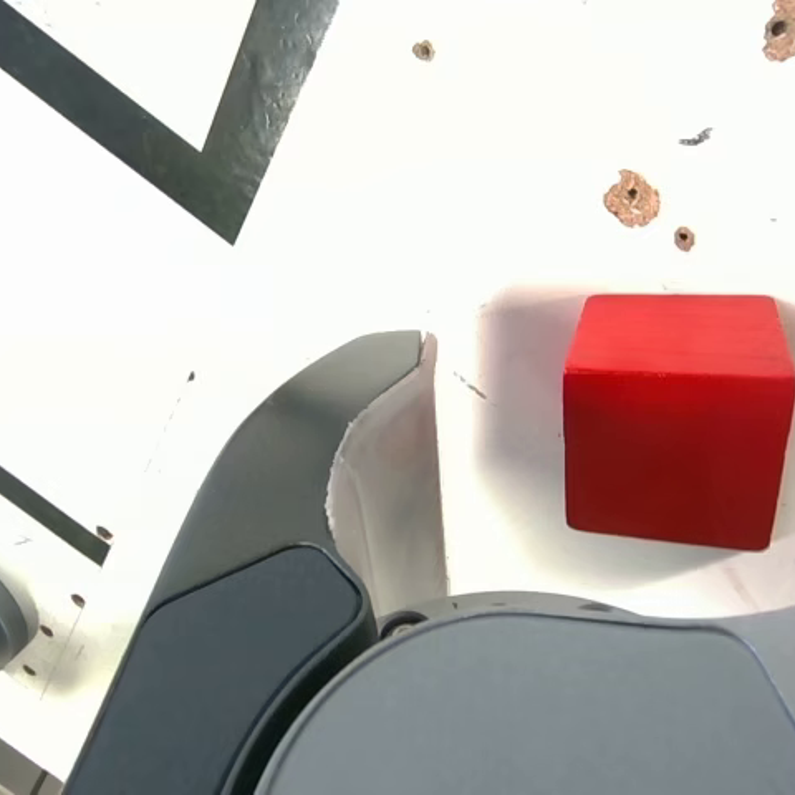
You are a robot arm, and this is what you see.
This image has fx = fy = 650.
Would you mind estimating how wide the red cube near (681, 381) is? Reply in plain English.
The estimated width of the red cube near (681, 381) is 3.8 centimetres.

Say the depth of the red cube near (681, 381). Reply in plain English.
In this image, the depth of the red cube near (681, 381) is roughly 11.2 centimetres.

